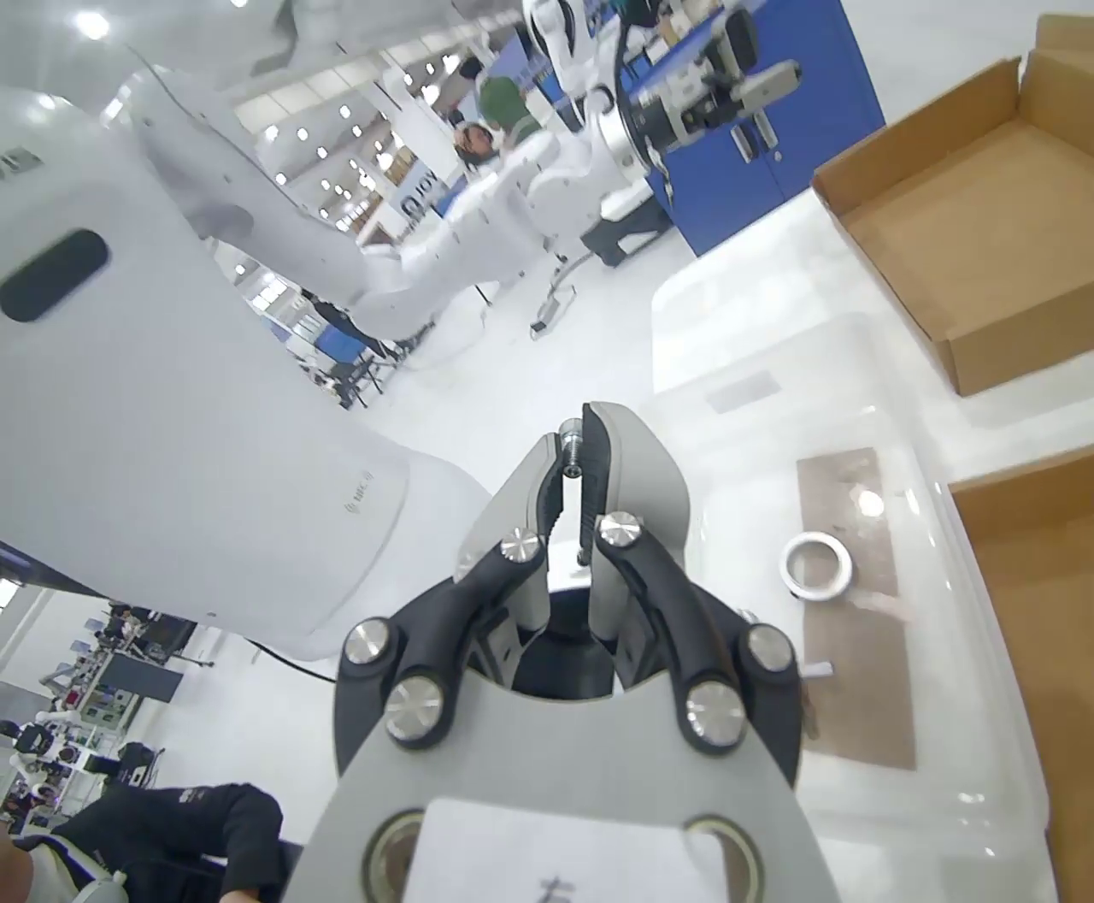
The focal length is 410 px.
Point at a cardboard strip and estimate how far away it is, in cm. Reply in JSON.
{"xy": [860, 706], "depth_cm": 24.5}
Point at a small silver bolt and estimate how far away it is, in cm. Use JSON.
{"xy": [415, 704], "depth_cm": 5.7}
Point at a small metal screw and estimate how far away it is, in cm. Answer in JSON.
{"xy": [518, 544], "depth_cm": 8.6}
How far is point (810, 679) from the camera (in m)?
0.270
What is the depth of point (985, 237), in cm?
34.9
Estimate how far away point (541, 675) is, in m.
0.808
